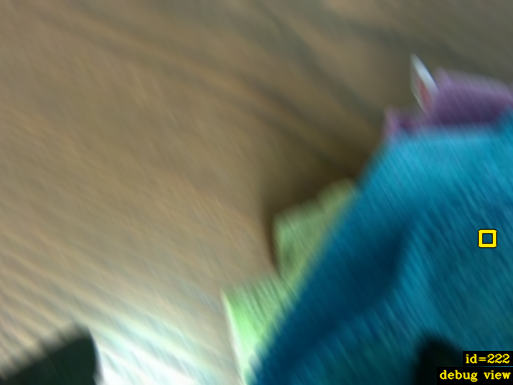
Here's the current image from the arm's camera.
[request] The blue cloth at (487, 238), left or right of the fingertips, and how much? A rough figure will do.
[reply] Right by 60 mm.
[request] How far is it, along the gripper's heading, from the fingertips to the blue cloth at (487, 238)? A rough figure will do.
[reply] 13 mm.
